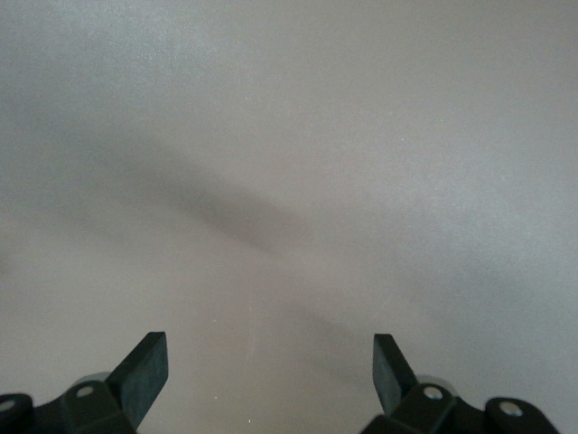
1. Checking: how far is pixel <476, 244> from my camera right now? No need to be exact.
Approximately 26 cm
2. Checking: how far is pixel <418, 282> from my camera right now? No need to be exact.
Approximately 26 cm
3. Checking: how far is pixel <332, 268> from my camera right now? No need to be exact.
Approximately 26 cm
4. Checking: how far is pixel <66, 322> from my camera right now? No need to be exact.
Approximately 27 cm
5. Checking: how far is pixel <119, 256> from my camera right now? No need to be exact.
Approximately 26 cm
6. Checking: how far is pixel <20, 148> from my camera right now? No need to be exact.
Approximately 24 cm
